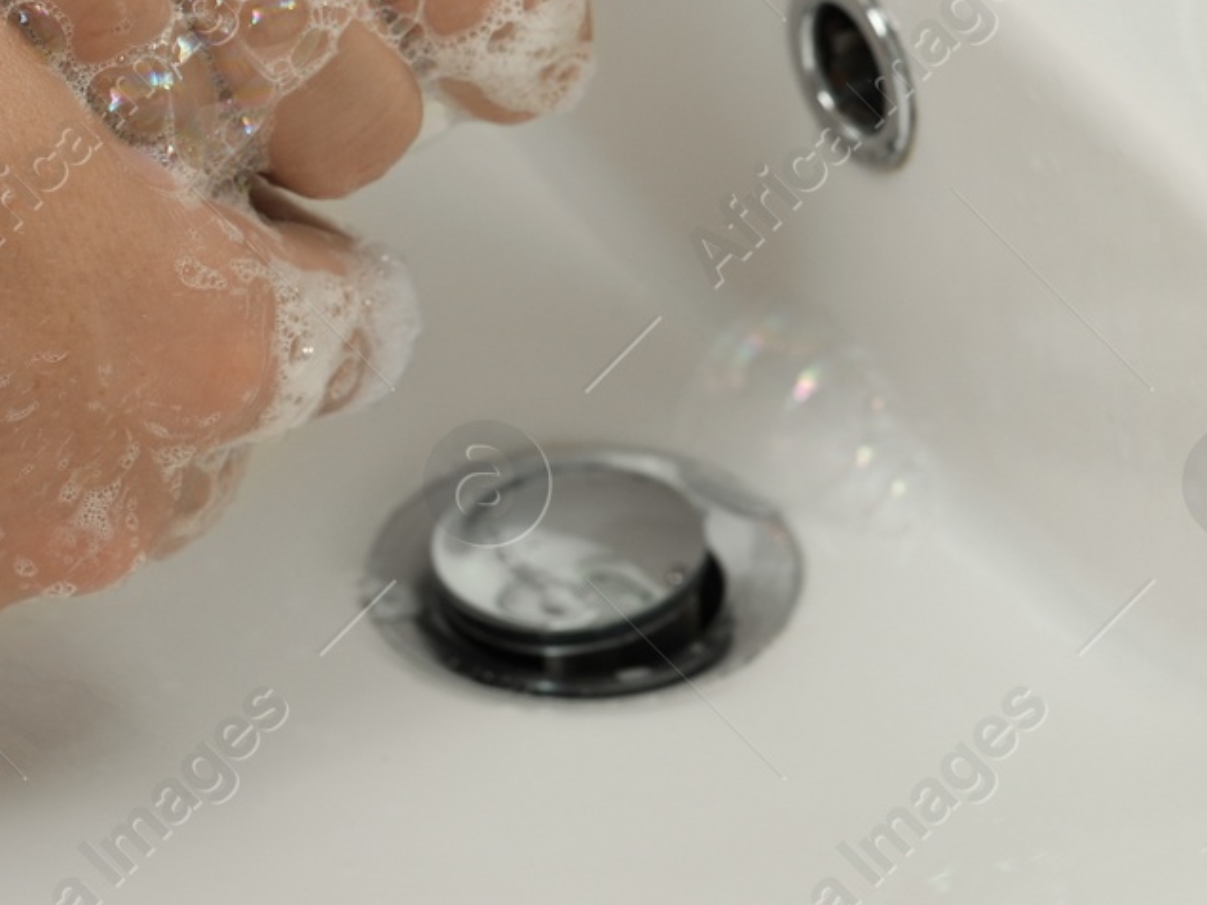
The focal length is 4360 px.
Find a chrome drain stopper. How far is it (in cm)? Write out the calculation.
Location: (574, 581)
Endpoints: (431, 566), (725, 596)
Size in the image = sqrt((725 - 431)^2 + (596 - 566)^2) = 296 px
True size: about 4.1 cm
Depth = focal length * true size / size in the image = 4360 * 4.1 / 296 = 60.4 cm
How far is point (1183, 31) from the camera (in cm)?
55.8
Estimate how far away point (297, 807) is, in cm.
57.4
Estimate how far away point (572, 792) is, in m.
0.58
